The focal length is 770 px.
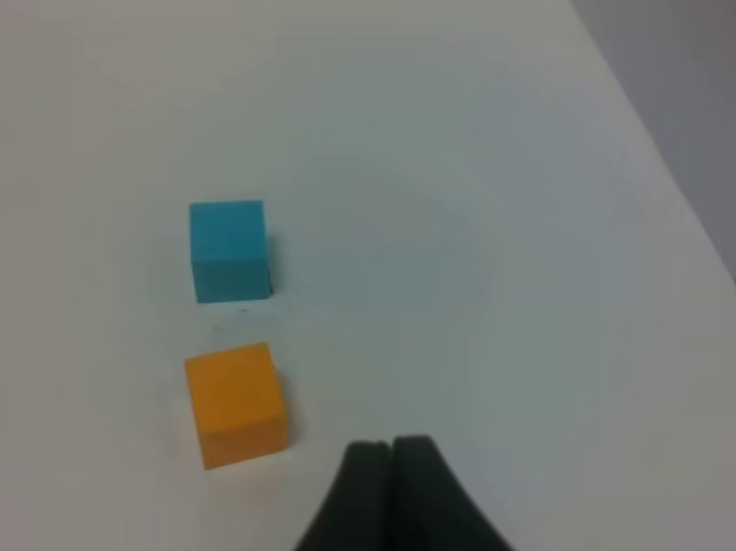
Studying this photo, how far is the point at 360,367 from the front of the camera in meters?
0.42

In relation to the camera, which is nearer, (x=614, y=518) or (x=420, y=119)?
(x=614, y=518)

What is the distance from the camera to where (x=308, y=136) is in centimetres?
53.3

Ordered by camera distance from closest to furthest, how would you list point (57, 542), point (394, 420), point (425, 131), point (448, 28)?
1. point (57, 542)
2. point (394, 420)
3. point (425, 131)
4. point (448, 28)

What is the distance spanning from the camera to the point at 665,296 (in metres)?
0.47

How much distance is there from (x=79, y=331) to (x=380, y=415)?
168 millimetres

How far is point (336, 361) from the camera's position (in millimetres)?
422

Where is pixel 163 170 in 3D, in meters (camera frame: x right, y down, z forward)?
(-0.132, -0.067, 0.499)

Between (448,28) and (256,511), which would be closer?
(256,511)

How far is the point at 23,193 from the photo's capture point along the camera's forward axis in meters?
0.47

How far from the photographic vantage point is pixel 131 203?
478 millimetres

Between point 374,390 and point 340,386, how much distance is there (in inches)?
0.73

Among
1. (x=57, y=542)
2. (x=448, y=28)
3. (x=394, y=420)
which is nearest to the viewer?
(x=57, y=542)

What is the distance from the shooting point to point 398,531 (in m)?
0.10

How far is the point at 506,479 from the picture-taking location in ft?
1.27

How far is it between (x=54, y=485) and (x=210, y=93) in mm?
296

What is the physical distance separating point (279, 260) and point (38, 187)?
157 millimetres

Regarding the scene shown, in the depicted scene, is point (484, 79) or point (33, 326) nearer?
point (33, 326)

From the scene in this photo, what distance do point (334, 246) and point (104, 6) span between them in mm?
291

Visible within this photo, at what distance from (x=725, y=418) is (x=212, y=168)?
338mm

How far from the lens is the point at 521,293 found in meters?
0.46

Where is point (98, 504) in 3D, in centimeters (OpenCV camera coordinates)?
(-12.5, 10.7, 36.0)

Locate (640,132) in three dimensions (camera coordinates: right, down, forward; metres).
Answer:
(0.197, -0.104, 0.570)
